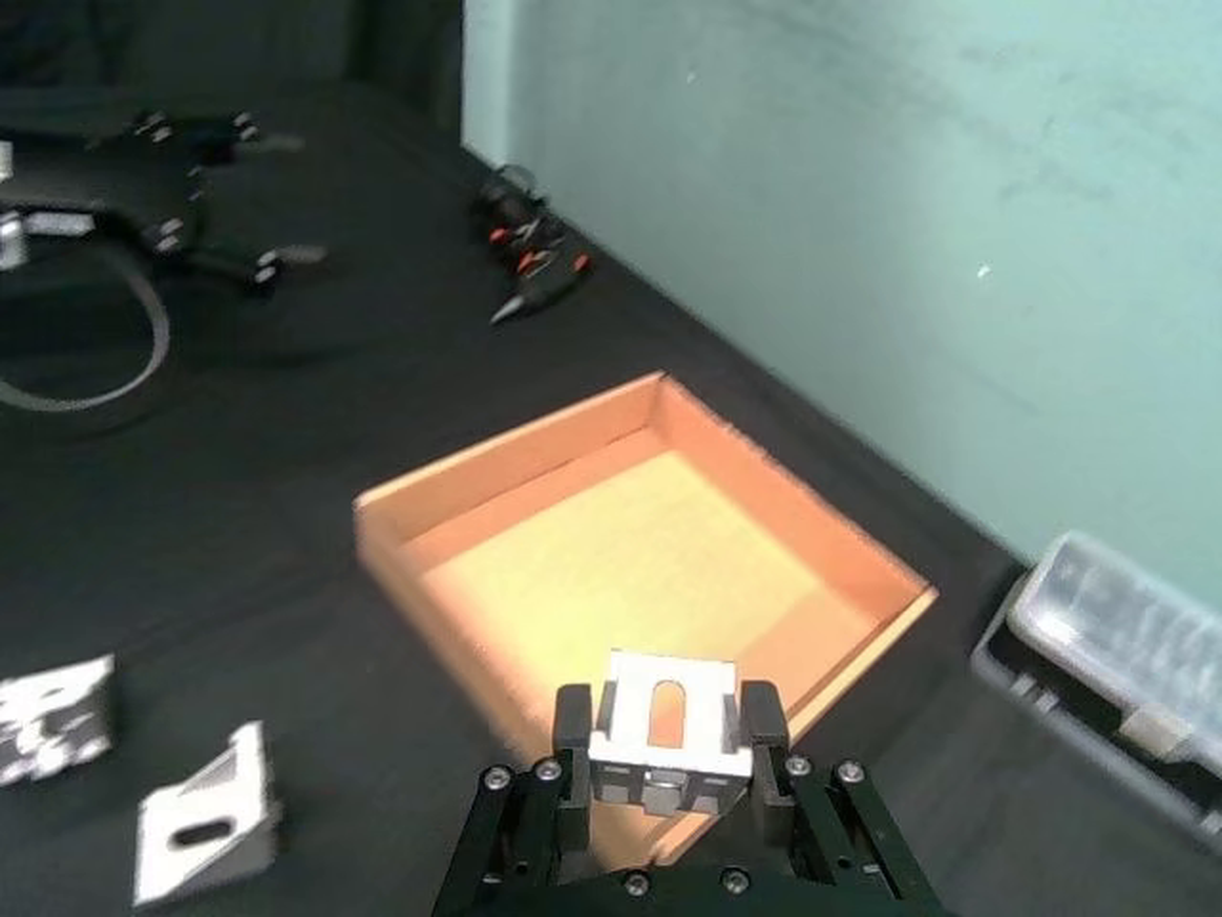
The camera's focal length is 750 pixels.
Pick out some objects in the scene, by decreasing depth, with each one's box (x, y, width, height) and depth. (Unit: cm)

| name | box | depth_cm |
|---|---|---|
| orange cardboard box | [355, 374, 581, 495] | 42.1 |
| clear plastic case | [1008, 533, 214, 241] | 36.8 |

